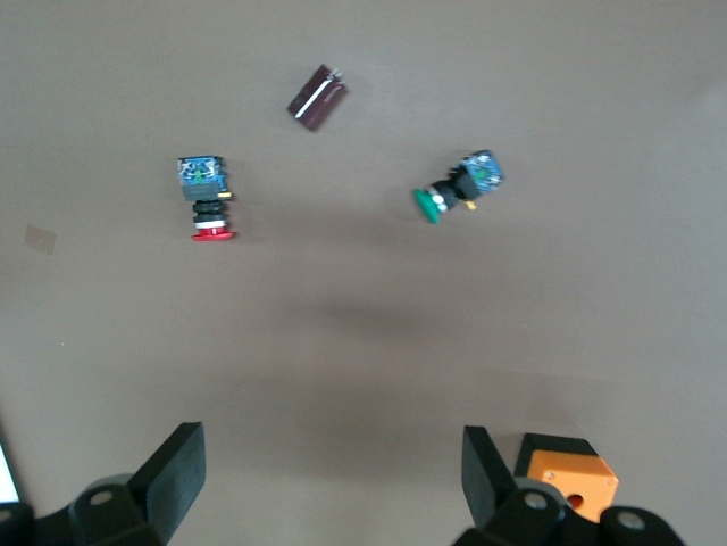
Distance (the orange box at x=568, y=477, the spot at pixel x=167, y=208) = 48.9 centimetres.
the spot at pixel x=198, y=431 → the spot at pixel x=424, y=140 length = 34.4 centimetres.
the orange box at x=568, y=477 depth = 44.7 centimetres.
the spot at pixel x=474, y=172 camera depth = 40.1 centimetres.
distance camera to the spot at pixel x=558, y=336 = 46.9 centimetres.
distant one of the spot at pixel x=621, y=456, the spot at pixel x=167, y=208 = The spot at pixel x=621, y=456.
